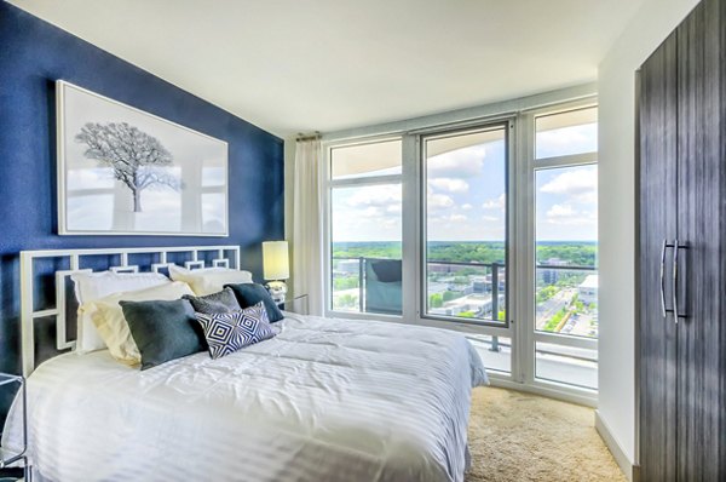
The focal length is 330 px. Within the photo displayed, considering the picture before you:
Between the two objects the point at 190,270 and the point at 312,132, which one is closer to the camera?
the point at 190,270

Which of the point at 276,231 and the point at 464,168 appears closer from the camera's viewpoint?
the point at 464,168

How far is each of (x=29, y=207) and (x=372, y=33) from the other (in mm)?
2272

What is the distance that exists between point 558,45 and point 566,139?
97 centimetres

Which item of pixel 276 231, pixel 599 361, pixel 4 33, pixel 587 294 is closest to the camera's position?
pixel 4 33

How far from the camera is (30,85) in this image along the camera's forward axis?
192cm

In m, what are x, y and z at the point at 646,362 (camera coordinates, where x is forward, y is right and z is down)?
(1.65, 1.40, 0.60)

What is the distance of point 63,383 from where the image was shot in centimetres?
162

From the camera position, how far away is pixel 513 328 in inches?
125

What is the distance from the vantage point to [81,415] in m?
1.49

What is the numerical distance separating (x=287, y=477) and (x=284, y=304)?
2.80 m

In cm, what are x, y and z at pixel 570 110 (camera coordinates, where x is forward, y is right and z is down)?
(295, 183, -115)

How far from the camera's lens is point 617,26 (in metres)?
2.01

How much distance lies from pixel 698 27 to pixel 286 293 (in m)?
3.88

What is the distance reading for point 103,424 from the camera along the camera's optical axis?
4.69ft

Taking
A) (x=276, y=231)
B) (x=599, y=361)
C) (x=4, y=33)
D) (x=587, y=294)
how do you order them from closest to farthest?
(x=4, y=33) < (x=599, y=361) < (x=587, y=294) < (x=276, y=231)

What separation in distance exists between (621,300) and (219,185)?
10.9 ft

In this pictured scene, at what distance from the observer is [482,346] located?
3396mm

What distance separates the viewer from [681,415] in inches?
51.8

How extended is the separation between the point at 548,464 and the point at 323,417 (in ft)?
5.55

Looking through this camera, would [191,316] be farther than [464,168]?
No

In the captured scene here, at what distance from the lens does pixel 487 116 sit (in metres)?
3.18

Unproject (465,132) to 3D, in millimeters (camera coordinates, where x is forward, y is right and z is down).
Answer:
(3414, 1047, -1109)
